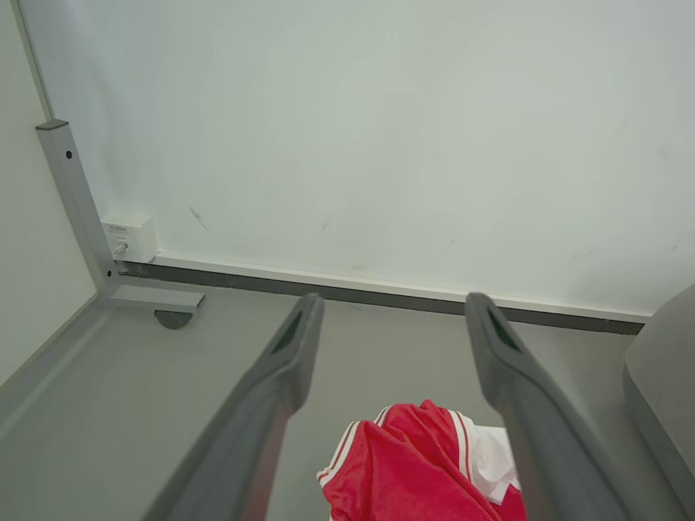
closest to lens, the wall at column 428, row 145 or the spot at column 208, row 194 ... the wall at column 428, row 145
